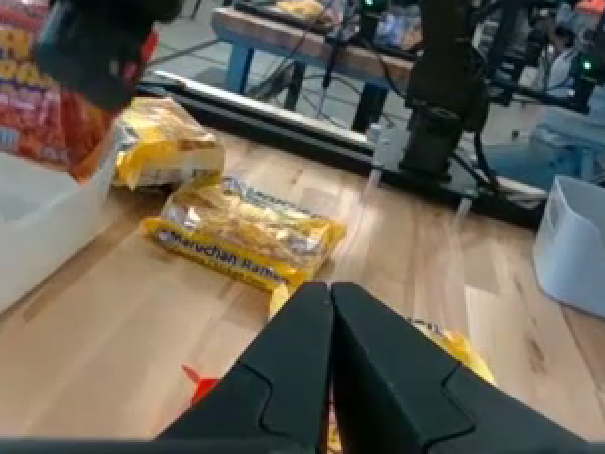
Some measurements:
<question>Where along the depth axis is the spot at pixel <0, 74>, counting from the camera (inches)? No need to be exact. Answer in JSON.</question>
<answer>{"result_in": 15}</answer>
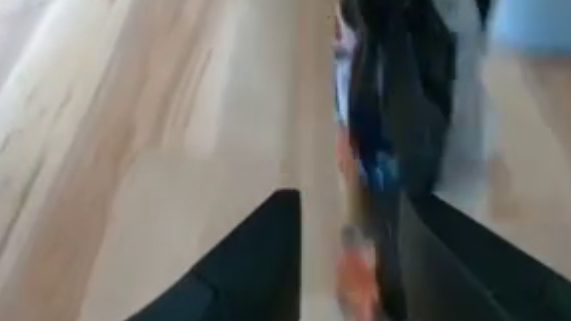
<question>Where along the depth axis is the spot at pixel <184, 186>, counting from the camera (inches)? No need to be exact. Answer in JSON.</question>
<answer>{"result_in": 13}</answer>
